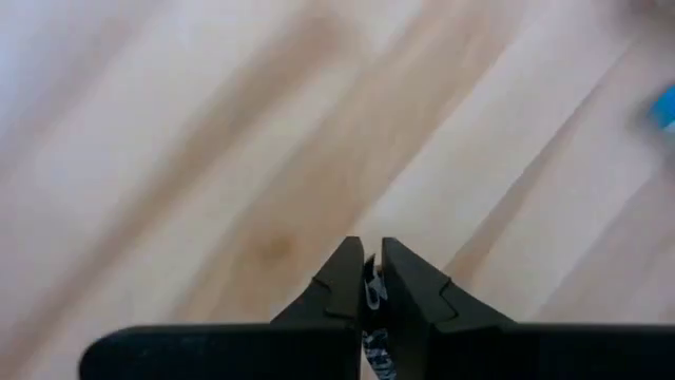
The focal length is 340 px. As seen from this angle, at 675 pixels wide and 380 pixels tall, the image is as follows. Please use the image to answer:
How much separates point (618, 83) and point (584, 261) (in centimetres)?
8.5

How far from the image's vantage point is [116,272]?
15.4cm

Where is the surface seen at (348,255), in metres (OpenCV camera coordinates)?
(0.002, 0.016, 0.090)

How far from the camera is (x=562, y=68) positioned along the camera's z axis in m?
0.159

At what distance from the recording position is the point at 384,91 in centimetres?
15.7

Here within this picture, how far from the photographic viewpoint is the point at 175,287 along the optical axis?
155 mm

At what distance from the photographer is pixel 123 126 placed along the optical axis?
15.5 centimetres

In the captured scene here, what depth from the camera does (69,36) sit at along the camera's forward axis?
154 millimetres

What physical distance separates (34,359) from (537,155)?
24.8cm

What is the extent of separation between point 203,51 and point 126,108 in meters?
0.044

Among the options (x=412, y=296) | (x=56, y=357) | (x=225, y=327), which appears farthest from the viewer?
(x=56, y=357)

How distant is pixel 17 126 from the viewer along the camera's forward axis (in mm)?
154

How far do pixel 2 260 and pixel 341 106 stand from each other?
168 millimetres

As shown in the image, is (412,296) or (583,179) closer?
(412,296)

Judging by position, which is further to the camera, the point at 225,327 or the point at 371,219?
the point at 371,219

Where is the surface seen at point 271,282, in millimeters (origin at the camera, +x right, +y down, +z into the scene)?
(-31, 41, 155)

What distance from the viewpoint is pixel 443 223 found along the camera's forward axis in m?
0.157
